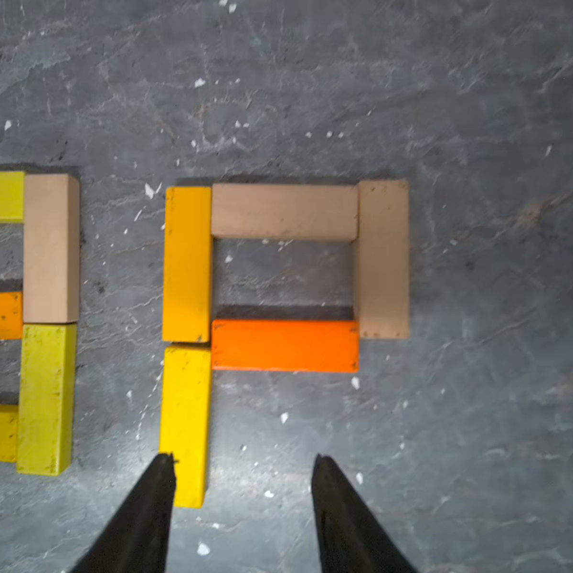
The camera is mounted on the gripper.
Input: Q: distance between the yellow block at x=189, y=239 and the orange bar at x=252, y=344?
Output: Just about 2.9 in.
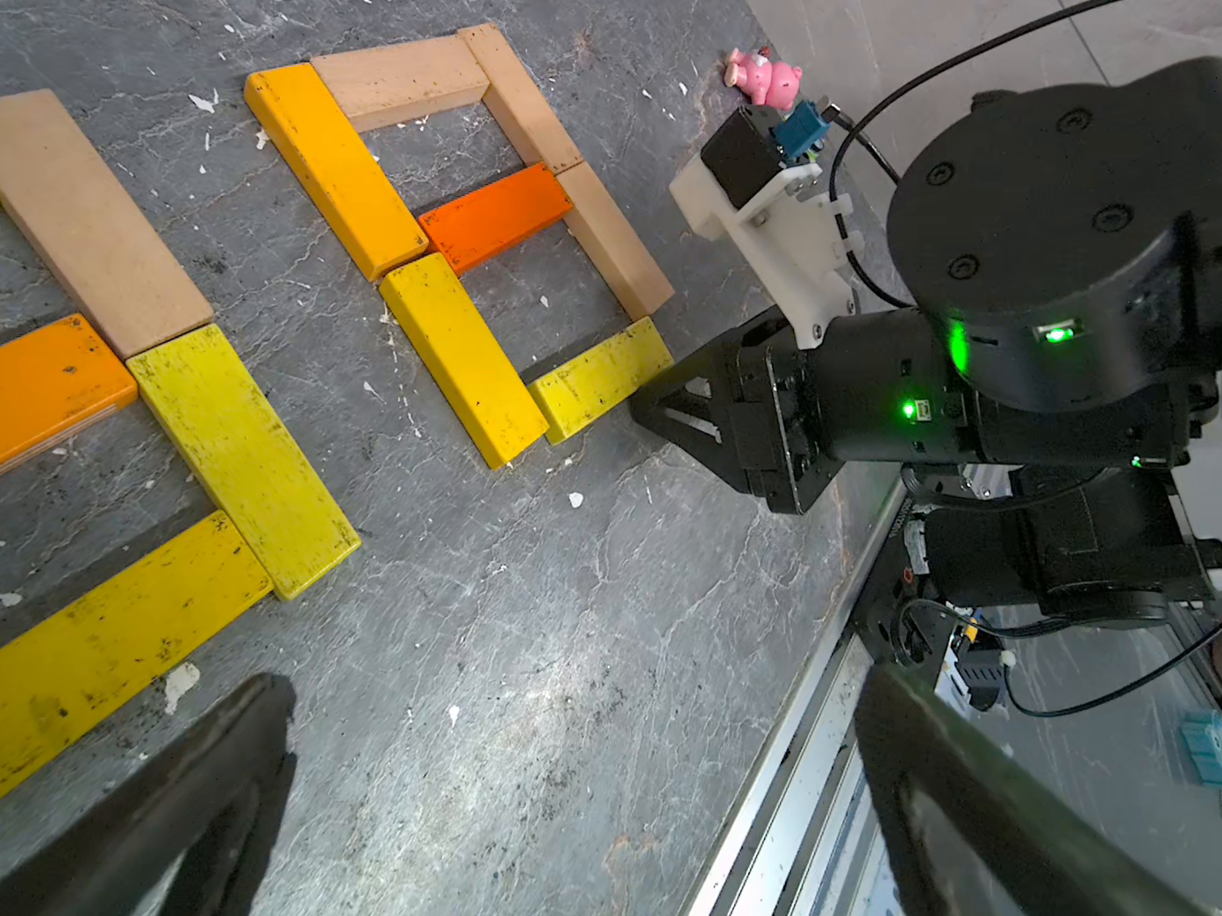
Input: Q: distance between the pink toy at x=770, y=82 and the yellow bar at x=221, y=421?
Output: Just about 18.6 in.
